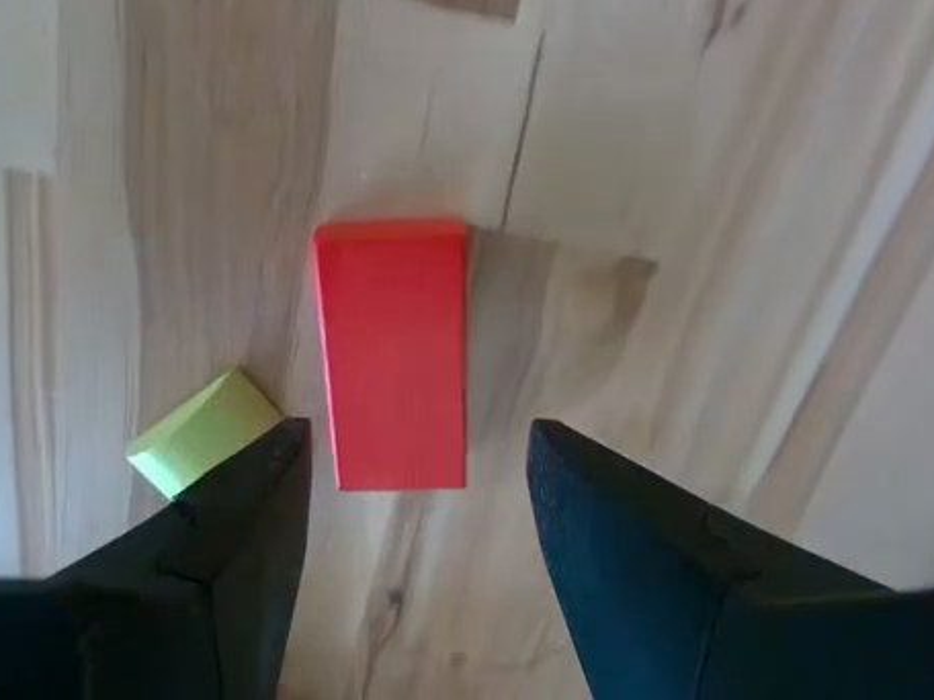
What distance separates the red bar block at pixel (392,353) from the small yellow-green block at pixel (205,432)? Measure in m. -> approx. 0.048 m
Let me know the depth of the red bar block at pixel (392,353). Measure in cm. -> approx. 13.8 cm
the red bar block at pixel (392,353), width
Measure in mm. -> approx. 30 mm
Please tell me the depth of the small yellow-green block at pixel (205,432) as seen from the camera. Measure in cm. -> approx. 15.2 cm
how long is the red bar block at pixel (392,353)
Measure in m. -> approx. 0.061 m
